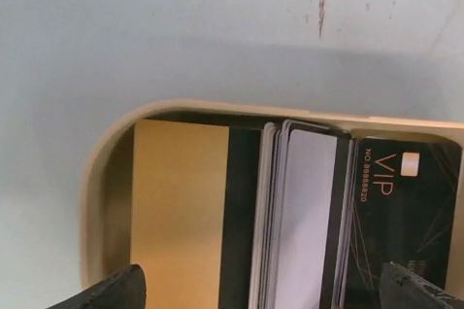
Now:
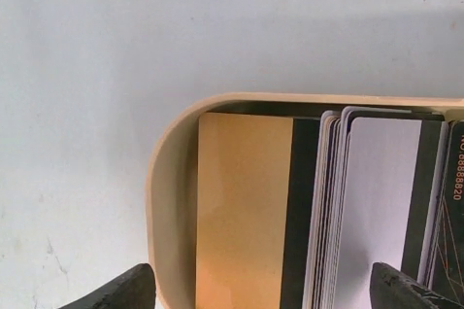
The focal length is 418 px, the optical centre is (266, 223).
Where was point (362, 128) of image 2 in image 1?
[298, 140]
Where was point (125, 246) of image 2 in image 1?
[23, 269]
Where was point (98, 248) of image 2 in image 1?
out of view
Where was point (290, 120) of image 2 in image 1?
[226, 129]
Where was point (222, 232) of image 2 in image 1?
[159, 239]
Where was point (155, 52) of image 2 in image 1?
[64, 57]
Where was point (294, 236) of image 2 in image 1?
[232, 238]
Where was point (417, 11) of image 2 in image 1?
[316, 46]
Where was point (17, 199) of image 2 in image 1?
out of view
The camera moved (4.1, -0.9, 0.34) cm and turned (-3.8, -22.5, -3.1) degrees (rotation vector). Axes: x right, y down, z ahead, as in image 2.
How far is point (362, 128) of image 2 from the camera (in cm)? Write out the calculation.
In image 1: (298, 140)
Lens distortion: small
With the camera's turn undone = (298, 140) rotated by (3.8, 22.5, 3.1) degrees = (486, 105)
Disparity in x = 486 - 362 = 124 px
Pixels from centre = 486 - 266 = 220 px
Depth = (focal length × move right - pixels from centre × move ahead) / disparity = (418 × 4.1 - 220 × 0.34) / 124 = (1713.8 - 74.8) / 124 = 1639 / 124 = 13.2 cm
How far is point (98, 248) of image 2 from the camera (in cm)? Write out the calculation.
In image 1: out of view, so can't triangulate
Depth ≈ 22.0 cm
